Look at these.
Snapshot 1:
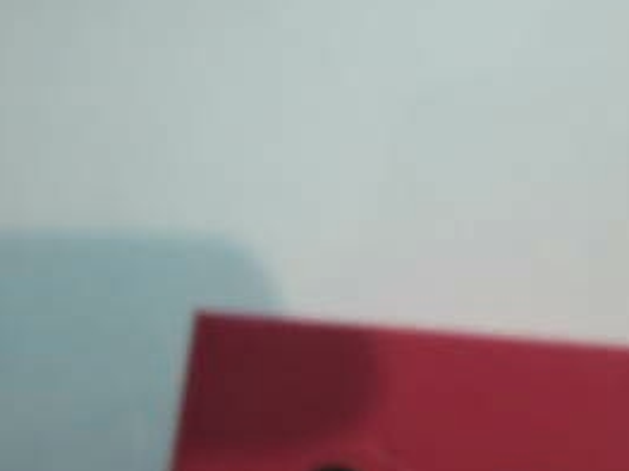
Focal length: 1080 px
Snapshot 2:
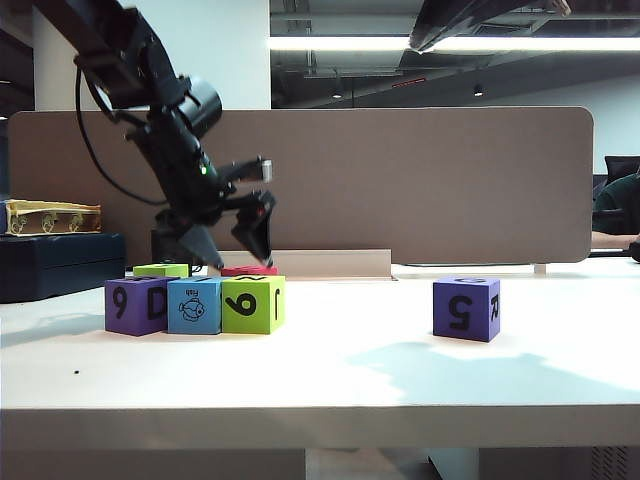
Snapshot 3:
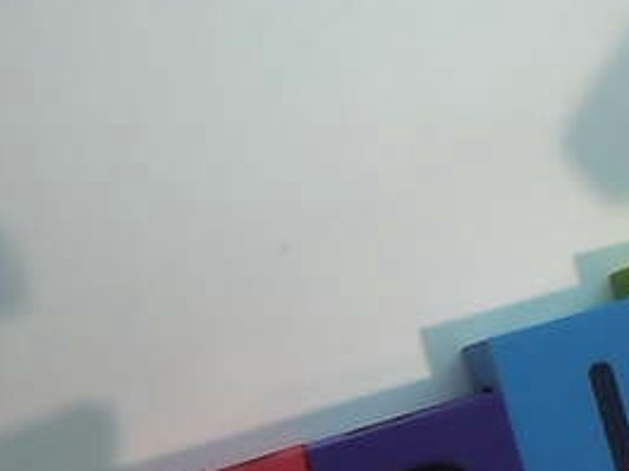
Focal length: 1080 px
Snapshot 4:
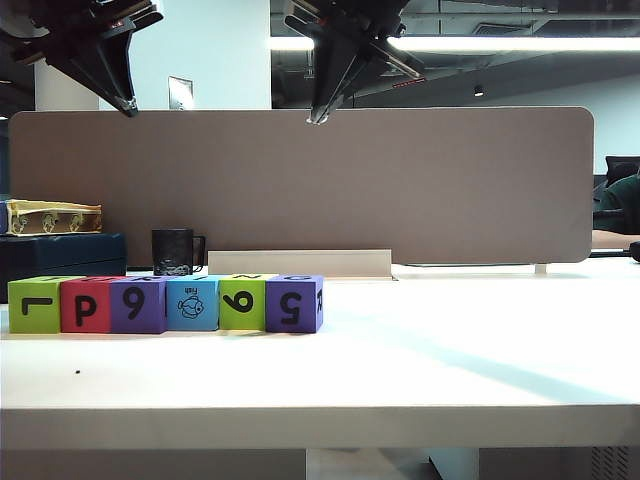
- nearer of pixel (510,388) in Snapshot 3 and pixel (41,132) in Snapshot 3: Pixel (510,388) in Snapshot 3
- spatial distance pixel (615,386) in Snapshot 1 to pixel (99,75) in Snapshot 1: 3.9 inches
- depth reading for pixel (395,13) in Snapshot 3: 13.3 inches
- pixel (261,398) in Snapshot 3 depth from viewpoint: 12.7 inches
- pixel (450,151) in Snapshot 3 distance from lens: 13.1 inches
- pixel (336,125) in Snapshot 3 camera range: 13.1 inches
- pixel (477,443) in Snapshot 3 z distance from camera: 10.6 inches
